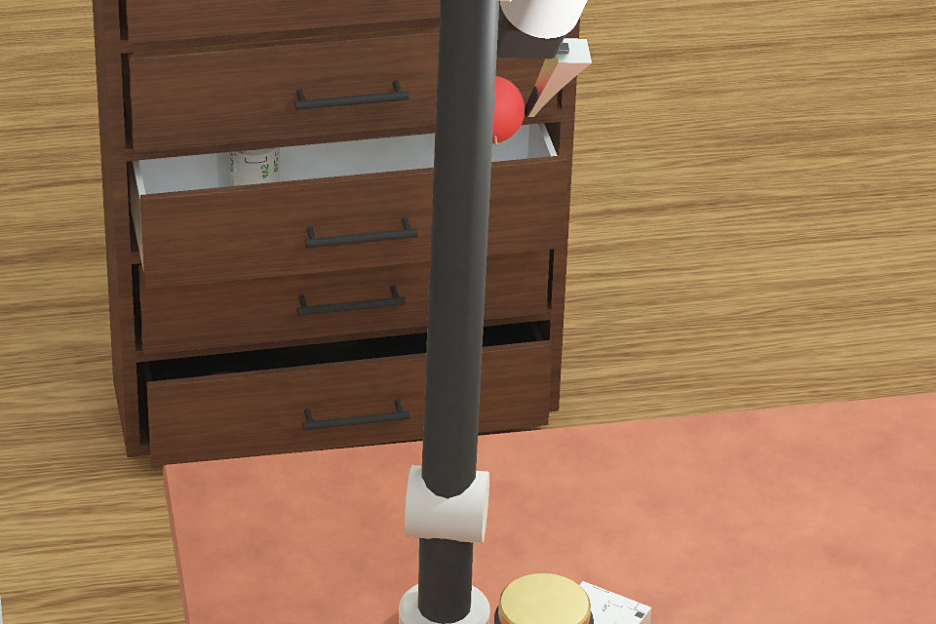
Between pixel (x=694, y=297) and pixel (x=456, y=345), the one more in the foreground is pixel (x=456, y=345).
Measured from the camera, pixel (x=409, y=529) is 2.7 m away.
As the crow flies, pixel (x=517, y=274) to pixel (x=504, y=611) is 1.4 m.
Of pixel (x=504, y=611) and pixel (x=517, y=274), the one with the larger depth is pixel (x=517, y=274).
The distance from the camera to pixel (x=50, y=521) exceeds that to pixel (x=558, y=583) by 1.3 m.
The real-world distance between pixel (x=50, y=521) and pixel (x=558, y=583) is approximately 1.4 m.
